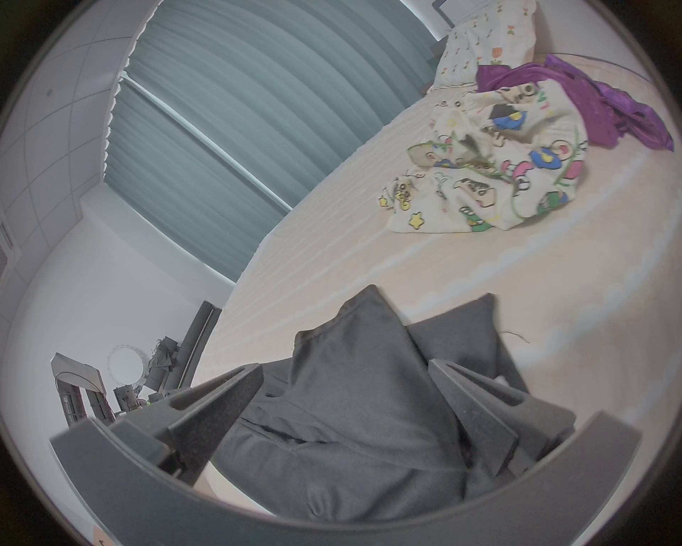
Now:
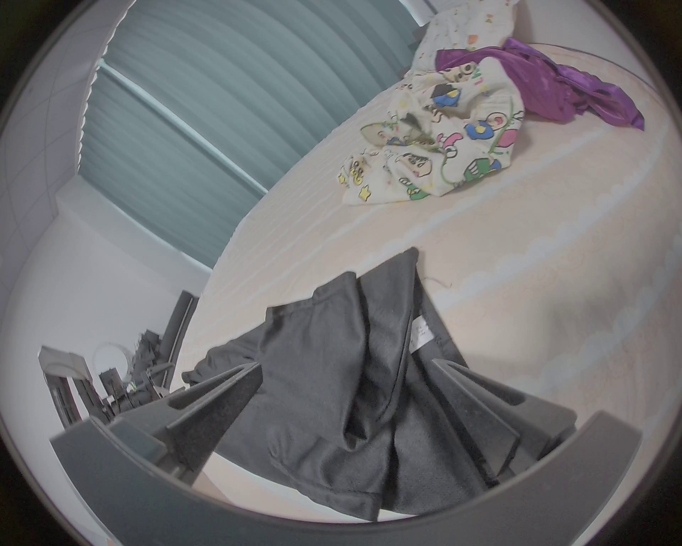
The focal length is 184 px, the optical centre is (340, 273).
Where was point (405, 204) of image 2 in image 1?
[465, 236]
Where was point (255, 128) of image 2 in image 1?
[280, 146]
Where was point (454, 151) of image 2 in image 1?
[527, 183]
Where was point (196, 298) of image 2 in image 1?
[218, 309]
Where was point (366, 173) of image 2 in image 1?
[414, 197]
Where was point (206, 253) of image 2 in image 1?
[229, 267]
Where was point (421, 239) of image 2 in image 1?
[493, 281]
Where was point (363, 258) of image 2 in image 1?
[422, 298]
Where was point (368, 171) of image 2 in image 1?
[416, 195]
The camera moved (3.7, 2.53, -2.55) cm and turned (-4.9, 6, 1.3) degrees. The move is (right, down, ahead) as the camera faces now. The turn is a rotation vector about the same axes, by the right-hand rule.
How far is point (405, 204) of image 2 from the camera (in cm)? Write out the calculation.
Same point in image 1: (465, 236)
Lens distortion: too large to triangulate
Depth ≈ 20.7 cm
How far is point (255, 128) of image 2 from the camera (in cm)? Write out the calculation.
Same point in image 1: (280, 146)
Lens distortion: too large to triangulate
Depth ≈ 110.0 cm
